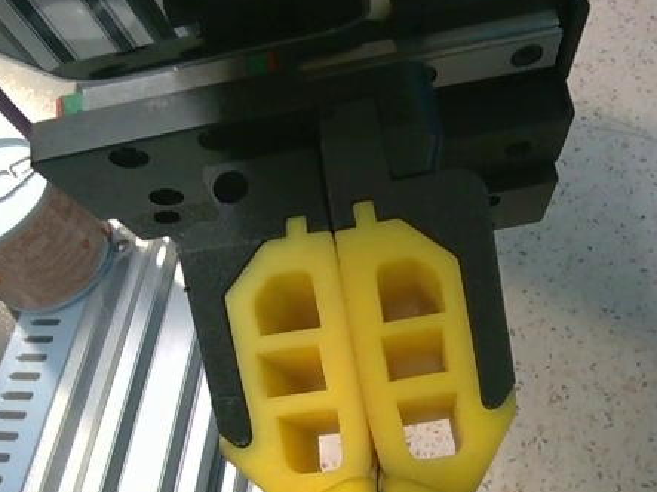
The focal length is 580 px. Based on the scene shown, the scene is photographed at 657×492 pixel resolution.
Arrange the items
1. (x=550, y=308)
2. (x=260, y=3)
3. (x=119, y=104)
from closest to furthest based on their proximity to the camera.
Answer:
1. (x=260, y=3)
2. (x=119, y=104)
3. (x=550, y=308)

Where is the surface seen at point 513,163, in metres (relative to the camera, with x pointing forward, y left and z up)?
(0.130, -0.042, 0.019)

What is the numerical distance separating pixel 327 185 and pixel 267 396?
0.037m

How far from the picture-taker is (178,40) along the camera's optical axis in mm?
94

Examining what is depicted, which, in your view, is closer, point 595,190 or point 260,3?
point 260,3

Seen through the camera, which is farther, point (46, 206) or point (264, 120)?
point (46, 206)

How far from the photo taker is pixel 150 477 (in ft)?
0.903

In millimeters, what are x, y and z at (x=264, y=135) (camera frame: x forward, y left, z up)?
(106, 11, 19)

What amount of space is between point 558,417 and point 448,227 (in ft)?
0.645

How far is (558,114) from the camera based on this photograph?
0.116 meters

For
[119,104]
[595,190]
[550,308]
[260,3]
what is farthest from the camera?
[595,190]

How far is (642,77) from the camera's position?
1.176 feet

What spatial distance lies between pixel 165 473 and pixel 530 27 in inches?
9.97

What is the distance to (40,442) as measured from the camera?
296 mm

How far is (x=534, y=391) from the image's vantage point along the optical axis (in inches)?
10.29

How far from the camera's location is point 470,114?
0.118 m

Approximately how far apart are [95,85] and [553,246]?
0.255 meters

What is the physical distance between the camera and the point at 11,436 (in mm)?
302

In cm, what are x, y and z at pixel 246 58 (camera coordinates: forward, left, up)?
(10.7, 1.4, 3.3)

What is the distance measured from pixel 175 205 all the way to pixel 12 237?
8.20 inches

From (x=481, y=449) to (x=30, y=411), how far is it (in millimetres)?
286

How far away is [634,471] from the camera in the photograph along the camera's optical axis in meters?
0.233

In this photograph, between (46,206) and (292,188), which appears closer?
(292,188)
